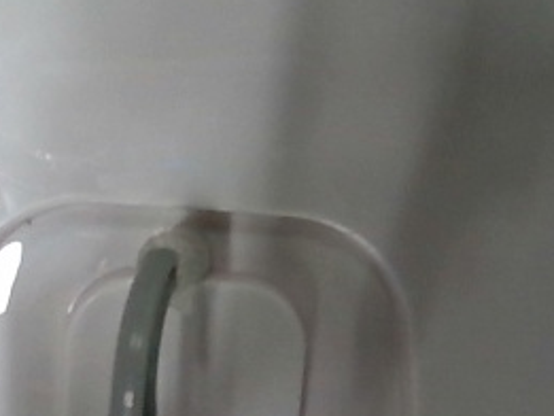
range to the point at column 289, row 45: 0.166 meters
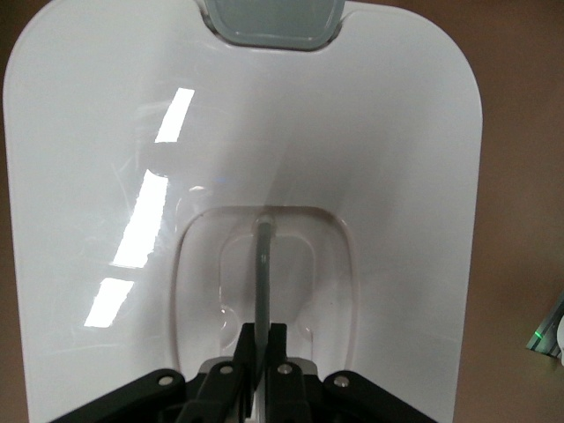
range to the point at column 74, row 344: 0.176 meters
